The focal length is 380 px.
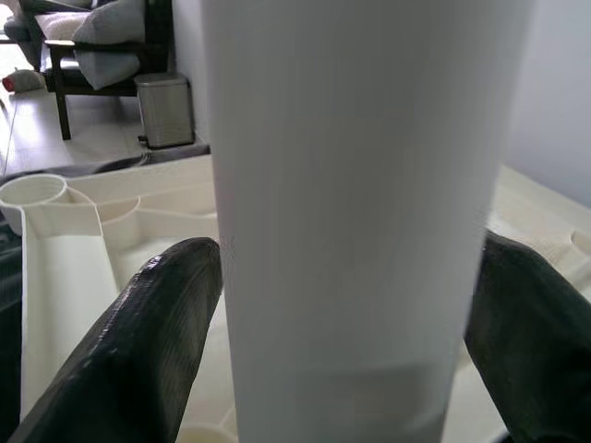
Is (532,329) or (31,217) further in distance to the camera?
(31,217)

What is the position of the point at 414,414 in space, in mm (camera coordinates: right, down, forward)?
(21, 36, 68)

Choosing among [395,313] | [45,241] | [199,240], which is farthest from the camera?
[45,241]

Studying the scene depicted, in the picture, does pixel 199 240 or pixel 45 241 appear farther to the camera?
pixel 45 241

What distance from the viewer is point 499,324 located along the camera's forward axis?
0.071 meters

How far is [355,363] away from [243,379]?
23 mm

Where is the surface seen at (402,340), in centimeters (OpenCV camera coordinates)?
(1.8, 2.1, 6.3)

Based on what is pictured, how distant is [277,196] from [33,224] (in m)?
0.284

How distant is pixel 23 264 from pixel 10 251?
51 mm

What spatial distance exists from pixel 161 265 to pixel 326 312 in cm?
3.6

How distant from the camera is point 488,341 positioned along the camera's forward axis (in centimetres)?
7.3

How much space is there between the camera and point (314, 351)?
63mm

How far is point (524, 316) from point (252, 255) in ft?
0.161

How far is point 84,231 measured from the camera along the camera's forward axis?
284mm

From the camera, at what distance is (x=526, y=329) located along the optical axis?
2.56 inches

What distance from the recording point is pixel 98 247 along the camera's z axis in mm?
274

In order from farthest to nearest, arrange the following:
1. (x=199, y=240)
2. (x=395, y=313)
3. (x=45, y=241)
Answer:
1. (x=45, y=241)
2. (x=199, y=240)
3. (x=395, y=313)

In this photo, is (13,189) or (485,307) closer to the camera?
(485,307)

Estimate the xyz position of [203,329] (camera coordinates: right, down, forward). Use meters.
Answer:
(-0.019, 0.023, 0.078)

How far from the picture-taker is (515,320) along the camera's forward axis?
0.067 metres

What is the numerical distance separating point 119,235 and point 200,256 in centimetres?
23.7

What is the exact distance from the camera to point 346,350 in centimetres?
6.3

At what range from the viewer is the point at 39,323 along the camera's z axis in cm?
20.6
